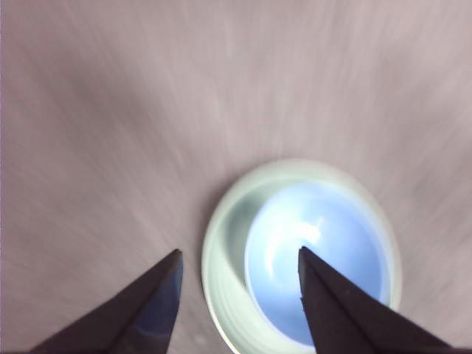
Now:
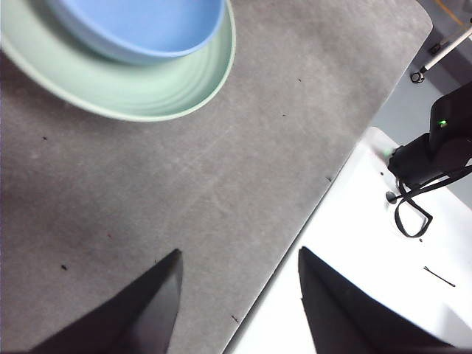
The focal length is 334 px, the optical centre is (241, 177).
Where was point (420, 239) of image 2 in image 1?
out of view
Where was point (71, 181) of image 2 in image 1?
out of view
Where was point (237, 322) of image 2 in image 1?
out of view
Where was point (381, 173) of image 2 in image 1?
out of view
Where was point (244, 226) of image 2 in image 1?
out of view
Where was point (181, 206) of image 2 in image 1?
out of view
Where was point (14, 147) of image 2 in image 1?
out of view
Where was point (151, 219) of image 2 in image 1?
out of view
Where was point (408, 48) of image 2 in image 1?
out of view
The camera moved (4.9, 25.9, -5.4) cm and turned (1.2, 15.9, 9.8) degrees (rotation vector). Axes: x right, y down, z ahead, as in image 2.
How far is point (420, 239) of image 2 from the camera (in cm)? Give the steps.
Same point in image 1: out of view, so can't triangulate
Depth by eye ~ 47.1 cm
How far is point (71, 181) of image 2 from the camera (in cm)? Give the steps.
Same point in image 1: out of view, so can't triangulate
Depth by eye ~ 30.6 cm
